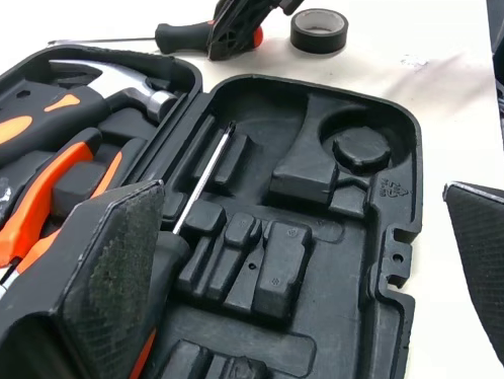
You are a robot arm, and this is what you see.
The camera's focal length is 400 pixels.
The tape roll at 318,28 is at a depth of 36.9 centimeters.
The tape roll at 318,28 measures 5.2 centimeters across.
